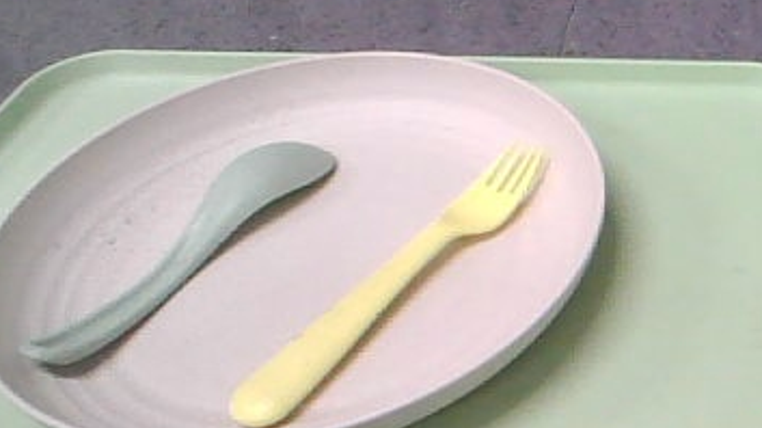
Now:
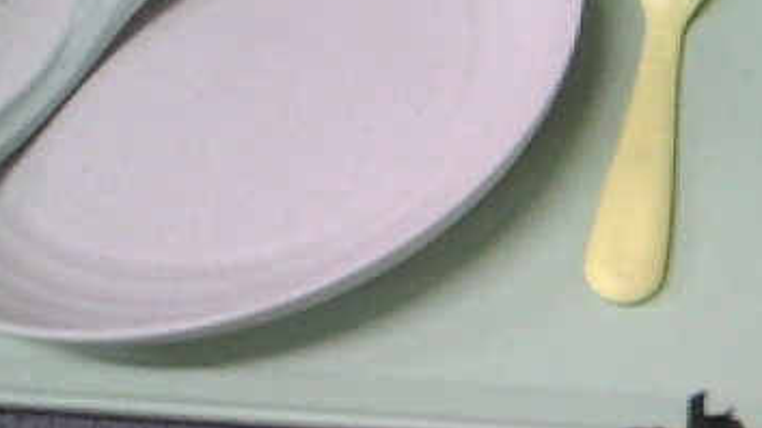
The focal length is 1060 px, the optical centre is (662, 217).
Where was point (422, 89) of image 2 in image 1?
[468, 286]
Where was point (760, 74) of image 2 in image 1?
[747, 273]
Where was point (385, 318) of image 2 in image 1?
out of view
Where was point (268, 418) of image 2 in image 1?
out of view
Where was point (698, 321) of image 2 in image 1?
out of view
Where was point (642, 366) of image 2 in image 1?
out of view
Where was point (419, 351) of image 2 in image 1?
out of view
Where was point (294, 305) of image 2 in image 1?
out of view
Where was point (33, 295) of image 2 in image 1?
out of view
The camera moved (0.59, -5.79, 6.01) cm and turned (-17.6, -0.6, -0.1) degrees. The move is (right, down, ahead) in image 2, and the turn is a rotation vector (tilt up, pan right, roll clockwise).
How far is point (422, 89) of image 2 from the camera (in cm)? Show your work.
In image 1: (468, 286)
Lens distortion: small
With the camera's turn undone = (468, 286) rotated by (17.6, 0.6, 0.1) degrees = (474, -45)
Disparity in y = -45 - 89 = -134 px
Pixels from centre = -45 - 217 = -262 px
Depth = (focal length * move down - pixels from centre * move ahead) / disparity = (1060 * (-5.79) - (-262) * 6.01) / (-134) = (-6137.4 - (-1574.62)) / (-134) = -4562.78 / (-134) = 34.1 cm
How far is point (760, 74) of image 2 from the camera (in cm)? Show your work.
In image 1: (747, 273)
Lens distortion: small
With the camera's turn undone = (747, 273) rotated by (17.6, 0.6, 0.1) degrees = (761, -59)
Disparity in y = -59 - 74 = -133 px
Pixels from centre = -59 - 217 = -276 px
Depth = (focal length * move down - pixels from centre * move ahead) / disparity = (1060 * (-5.79) - (-276) * 6.01) / (-133) = (-6137.4 - (-1658.76)) / (-133) = -4478.64 / (-133) = 33.7 cm
